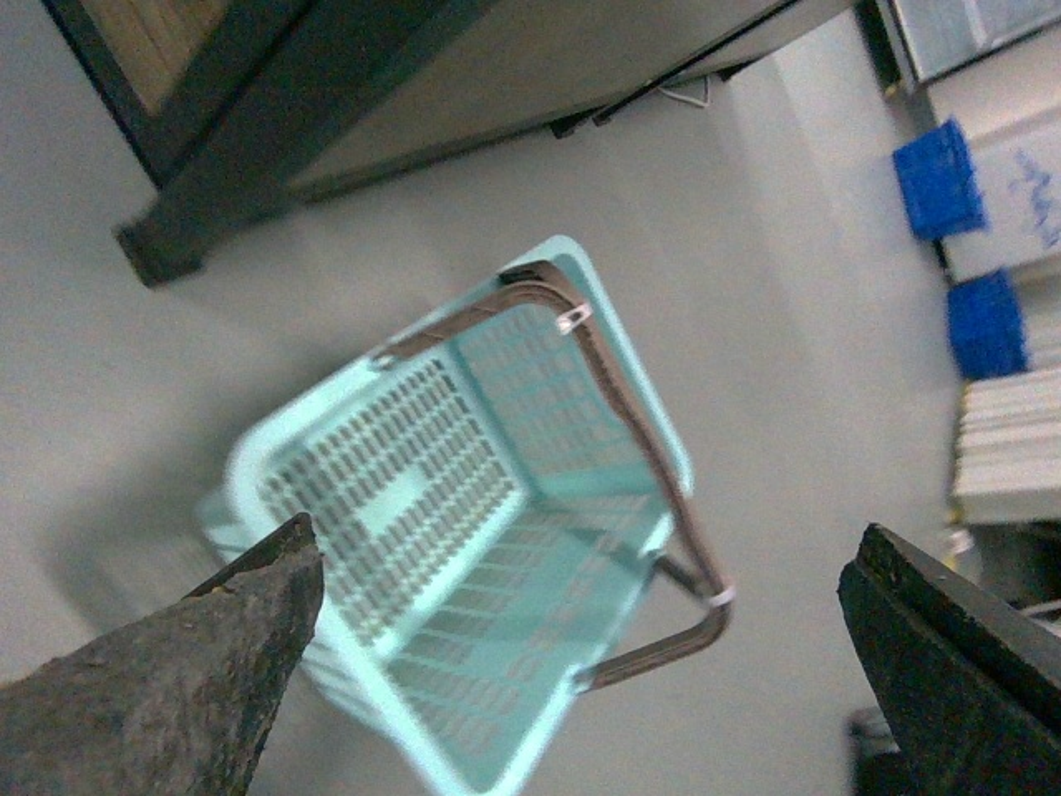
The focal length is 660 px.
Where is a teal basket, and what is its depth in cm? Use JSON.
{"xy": [514, 373], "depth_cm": 69.8}
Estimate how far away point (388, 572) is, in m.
0.619
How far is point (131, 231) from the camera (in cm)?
52.5
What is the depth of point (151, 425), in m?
0.527
